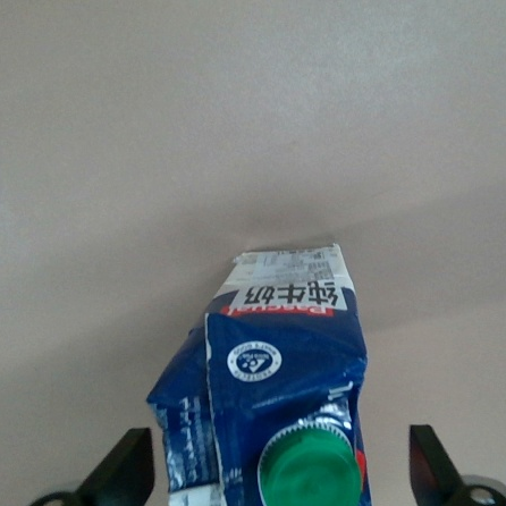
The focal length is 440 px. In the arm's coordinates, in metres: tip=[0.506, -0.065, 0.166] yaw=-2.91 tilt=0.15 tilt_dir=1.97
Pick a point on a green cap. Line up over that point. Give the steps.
Green cap: at (310, 489)
Going straight down, the gripper lands at: (281, 433)
Gap right in the image ≈ 0.009 m
Gap up in the image ≈ 0.005 m, after correcting for the viewing angle (in raw pixels, the point is below the landing spot)
Image right, in the arm's axes = (cos(yaw), sin(yaw)) = (cos(-2.91), sin(-2.91)) = (-0.973, -0.230)
Image up, in the arm's axes = (-sin(yaw), cos(yaw)) = (0.230, -0.973)
Move = gap right × image right + gap up × image up = 0.009 × (-0.973, -0.230) + 0.005 × (0.230, -0.973) = (-0.008, -0.007) m
New position = tip + move = (0.506, -0.065) + (-0.008, -0.007) = (0.498, -0.072) m
Distance to move = √((-0.008)² + (-0.007)²) = 0.011 m
Lined up before the move (within 0.02 m)? 0.011 < 0.02, so yes
